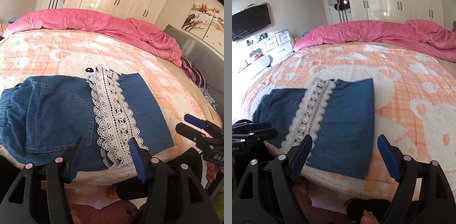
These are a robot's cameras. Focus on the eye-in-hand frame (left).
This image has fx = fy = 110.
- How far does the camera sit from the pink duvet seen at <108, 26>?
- 64.0 centimetres
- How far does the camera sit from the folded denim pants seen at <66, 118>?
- 15.6 centimetres
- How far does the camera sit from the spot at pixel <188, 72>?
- 93.9 centimetres
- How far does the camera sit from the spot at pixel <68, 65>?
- 26.9 centimetres
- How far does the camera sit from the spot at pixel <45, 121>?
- 12.5 centimetres
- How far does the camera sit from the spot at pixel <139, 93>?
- 25.7 centimetres
